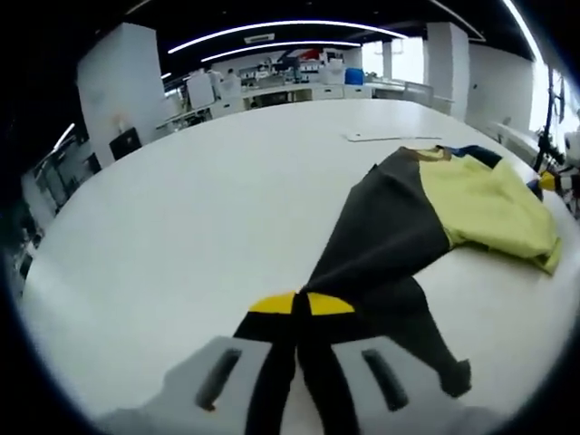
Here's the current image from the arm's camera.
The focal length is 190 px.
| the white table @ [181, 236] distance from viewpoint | 20.2 centimeters |
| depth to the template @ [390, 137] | 36.9 centimeters |
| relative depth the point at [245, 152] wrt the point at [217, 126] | -26.9 centimeters |
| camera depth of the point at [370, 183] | 20.9 centimeters |
